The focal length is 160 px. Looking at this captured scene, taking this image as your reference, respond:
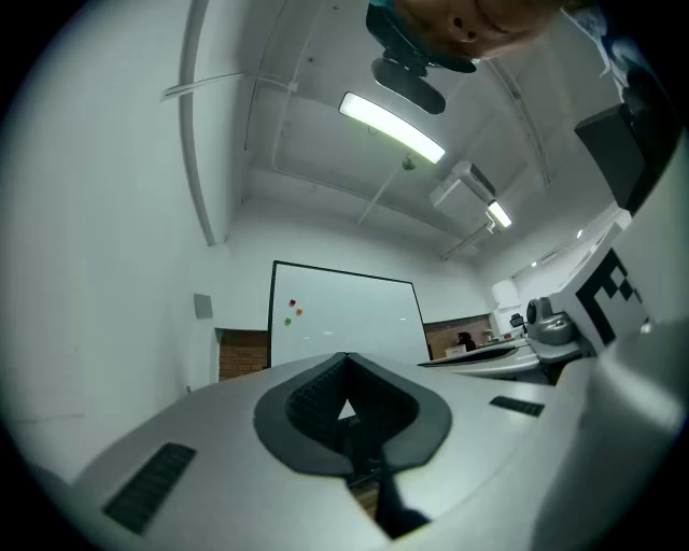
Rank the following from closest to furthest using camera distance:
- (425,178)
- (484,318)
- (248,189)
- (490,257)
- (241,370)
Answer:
(241,370) < (248,189) < (425,178) < (484,318) < (490,257)

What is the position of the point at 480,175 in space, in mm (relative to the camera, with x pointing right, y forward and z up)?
(1757, 1546, 1295)

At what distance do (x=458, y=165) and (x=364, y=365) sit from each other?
8.424 ft

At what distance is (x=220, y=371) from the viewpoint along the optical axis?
3.541 feet

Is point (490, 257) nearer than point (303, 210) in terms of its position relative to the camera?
No

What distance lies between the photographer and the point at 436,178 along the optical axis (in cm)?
202.7

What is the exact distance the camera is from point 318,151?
5.381ft

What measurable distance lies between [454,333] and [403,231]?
84.02 inches

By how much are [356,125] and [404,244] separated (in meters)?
2.071

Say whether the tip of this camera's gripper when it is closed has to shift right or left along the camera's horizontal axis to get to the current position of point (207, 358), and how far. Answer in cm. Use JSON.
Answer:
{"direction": "left", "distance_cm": 107.4}

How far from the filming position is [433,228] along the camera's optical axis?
2.895 meters

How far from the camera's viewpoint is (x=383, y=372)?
7.3cm

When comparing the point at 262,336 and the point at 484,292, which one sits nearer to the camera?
the point at 262,336

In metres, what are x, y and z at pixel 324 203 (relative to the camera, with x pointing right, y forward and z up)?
(-0.292, 2.183, 1.017)

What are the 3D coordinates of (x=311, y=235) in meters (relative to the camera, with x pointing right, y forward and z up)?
(-0.430, 2.027, 0.519)

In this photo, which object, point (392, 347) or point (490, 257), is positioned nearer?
point (392, 347)

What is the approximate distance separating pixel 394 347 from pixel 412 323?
11.66 inches

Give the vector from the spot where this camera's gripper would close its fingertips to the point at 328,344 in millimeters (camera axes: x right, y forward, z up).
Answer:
(-96, 724, -322)

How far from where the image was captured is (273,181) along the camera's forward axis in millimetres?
1759

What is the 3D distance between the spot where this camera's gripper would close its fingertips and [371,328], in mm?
962

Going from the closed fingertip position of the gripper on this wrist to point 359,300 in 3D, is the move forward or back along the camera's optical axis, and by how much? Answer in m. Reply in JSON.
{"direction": "forward", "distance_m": 0.953}

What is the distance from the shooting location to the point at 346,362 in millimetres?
96

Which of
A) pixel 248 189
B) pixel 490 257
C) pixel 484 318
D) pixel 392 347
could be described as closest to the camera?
pixel 392 347

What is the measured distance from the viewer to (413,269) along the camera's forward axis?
2.658 meters

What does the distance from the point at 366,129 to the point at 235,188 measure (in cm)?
159.5

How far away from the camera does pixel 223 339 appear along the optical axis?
3.995ft

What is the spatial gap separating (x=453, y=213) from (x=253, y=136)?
2.814m
